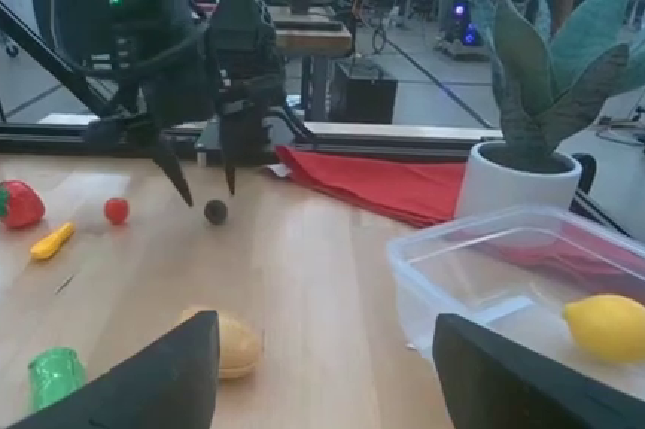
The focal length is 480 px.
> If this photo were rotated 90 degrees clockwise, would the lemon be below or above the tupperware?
Below
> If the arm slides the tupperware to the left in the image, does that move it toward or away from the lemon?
Away from
